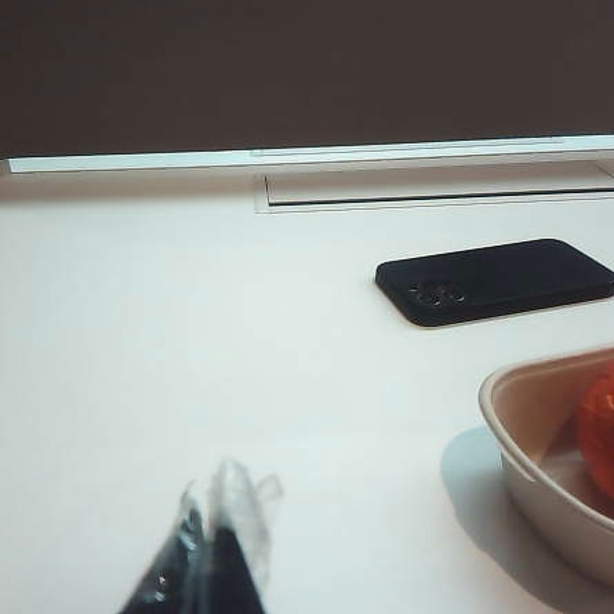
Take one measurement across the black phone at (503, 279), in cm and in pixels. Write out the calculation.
Physical size ≈ 16.9 cm
Edges: (389, 297), (603, 265)
Size in the image = √((603 - 389)² + (297 - 265)²) = 216 px
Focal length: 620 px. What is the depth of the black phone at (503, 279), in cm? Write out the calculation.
Depth = focal length × physical size / size in the image = 620 × 16.9 / 216 = 48.5 cm
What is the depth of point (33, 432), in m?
0.346
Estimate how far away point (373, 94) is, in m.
0.695
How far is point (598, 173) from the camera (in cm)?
68.6
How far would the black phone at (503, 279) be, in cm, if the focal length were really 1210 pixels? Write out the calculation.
Depth = focal length × physical size / size in the image = 1210 × 16.9 / 216 = 94.7 cm
